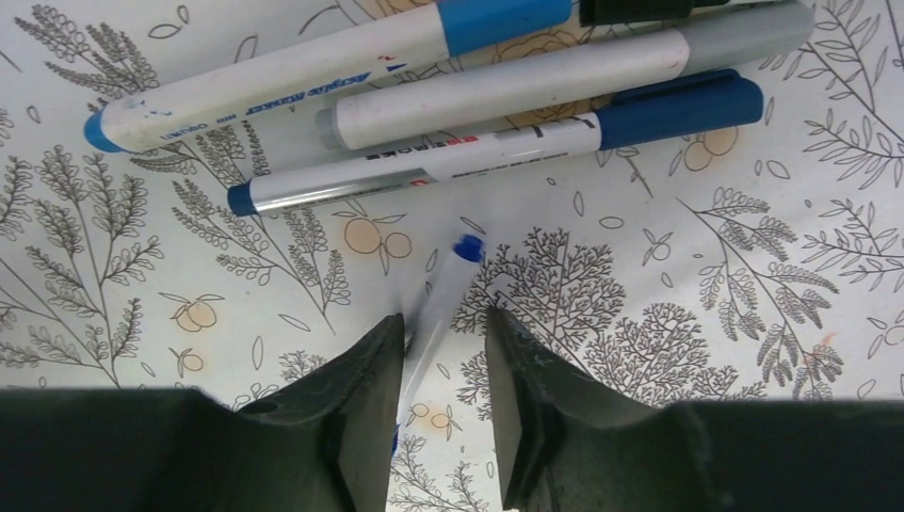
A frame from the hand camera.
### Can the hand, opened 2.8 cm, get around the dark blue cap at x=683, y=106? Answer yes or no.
yes

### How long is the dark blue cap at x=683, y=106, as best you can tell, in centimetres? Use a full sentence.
The longest measurement of the dark blue cap at x=683, y=106 is around 4.0 cm.

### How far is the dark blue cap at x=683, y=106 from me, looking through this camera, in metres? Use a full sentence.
The camera sees the dark blue cap at x=683, y=106 at a depth of 0.115 m.

